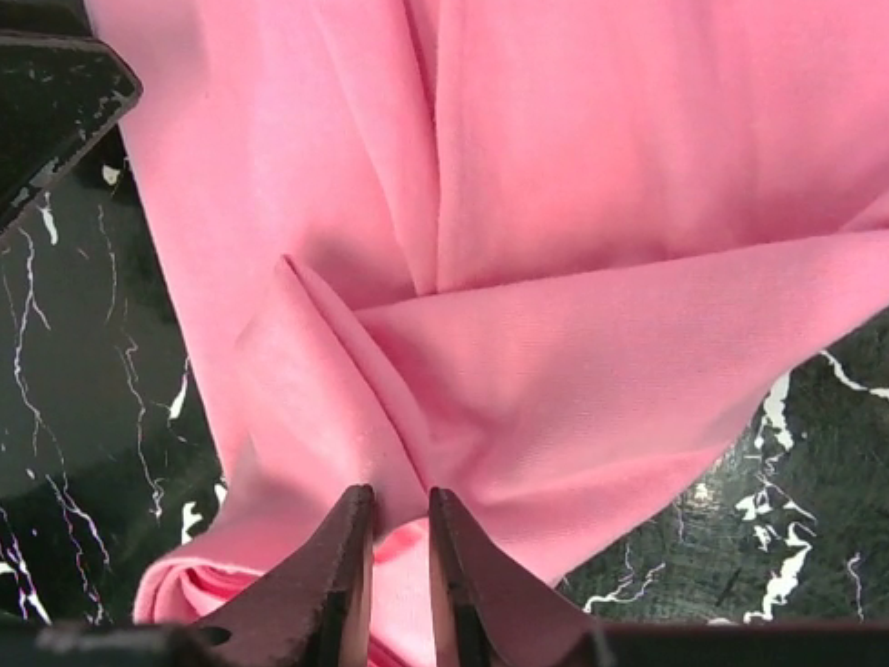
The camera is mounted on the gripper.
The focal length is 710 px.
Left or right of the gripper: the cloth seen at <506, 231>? right
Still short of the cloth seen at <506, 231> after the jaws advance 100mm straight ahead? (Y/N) N
